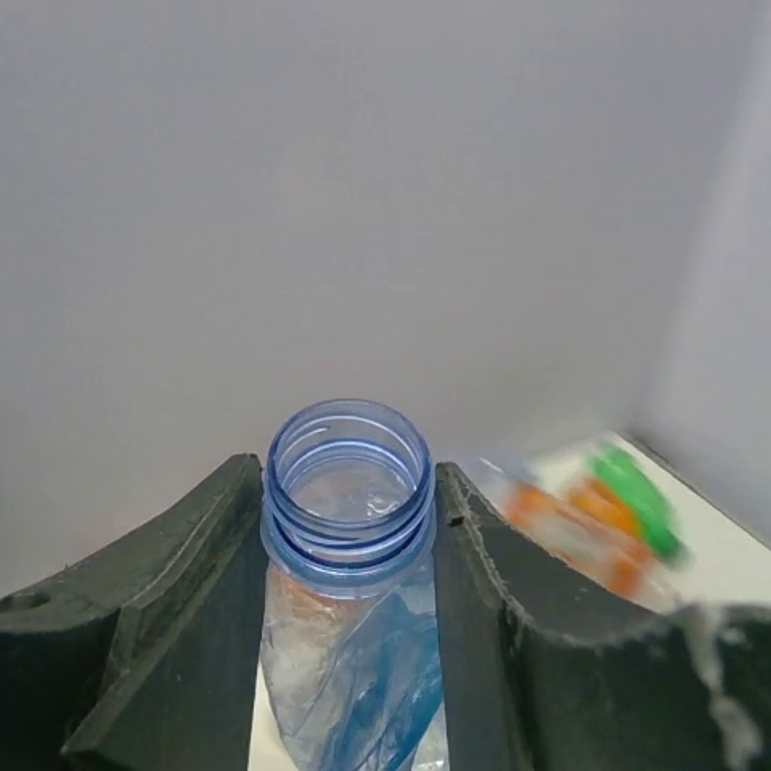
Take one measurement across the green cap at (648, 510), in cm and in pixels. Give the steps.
Actual size ≈ 14.9 cm
Endpoints: (604, 451), (679, 552)
Apparent size = sqrt((679 - 604)^2 + (552 - 451)^2) = 126 px
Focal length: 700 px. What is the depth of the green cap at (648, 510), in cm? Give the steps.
Distance from the camera = focal length * actual size / apparent size = 700 * 14.9 / 126 = 82.8 cm
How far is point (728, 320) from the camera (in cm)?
89.0
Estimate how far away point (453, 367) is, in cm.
79.8
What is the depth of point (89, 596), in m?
0.075
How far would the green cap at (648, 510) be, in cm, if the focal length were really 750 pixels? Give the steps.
Distance from the camera = focal length * actual size / apparent size = 750 * 14.9 / 126 = 88.7 cm
